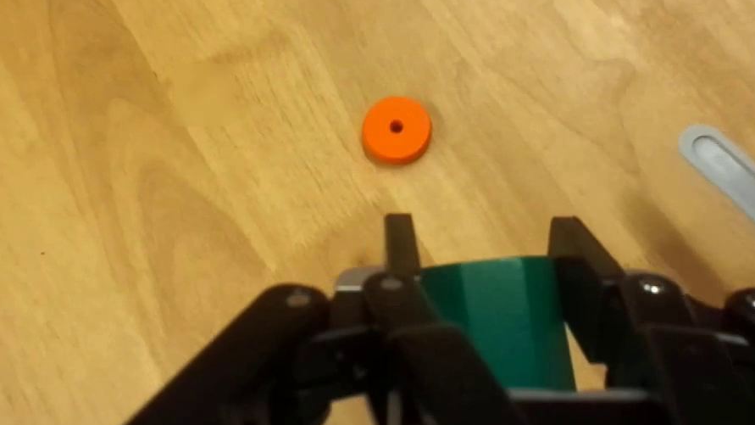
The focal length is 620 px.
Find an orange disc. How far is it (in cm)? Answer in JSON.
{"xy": [397, 129], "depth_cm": 33.7}
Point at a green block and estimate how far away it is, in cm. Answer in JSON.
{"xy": [491, 294], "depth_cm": 15.4}
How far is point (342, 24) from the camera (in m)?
0.36
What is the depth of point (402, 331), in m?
0.10
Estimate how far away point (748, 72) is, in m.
0.33
